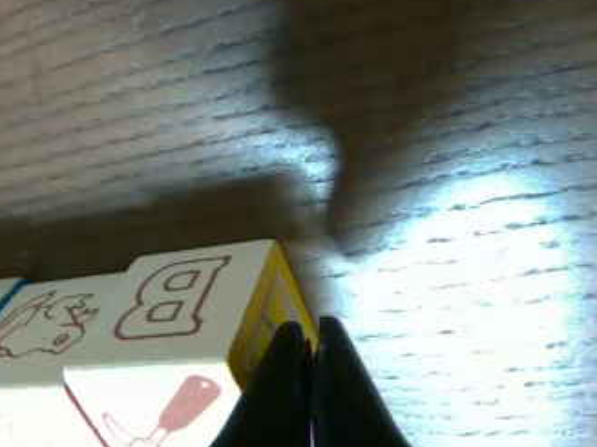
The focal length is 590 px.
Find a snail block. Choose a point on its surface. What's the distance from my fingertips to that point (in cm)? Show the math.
Where the fingertips would meet: pixel (298, 370), depth ≈ 9.5 cm
Snail block: pixel (201, 303), depth ≈ 9.9 cm
Forward = object depth - fingertip depth = 9.9 - 9.5 = 0.4 cm
Right of the fingertips ≈ -1.6 cm
Down from the fingertips ≈ -1.0 cm
Distance = √(forward² + right² + down²) = √(0.4² + (-1.6)² + (-1.0)²) = 1.9 cm
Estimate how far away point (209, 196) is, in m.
0.106
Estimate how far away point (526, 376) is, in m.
0.111
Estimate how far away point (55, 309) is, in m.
0.118
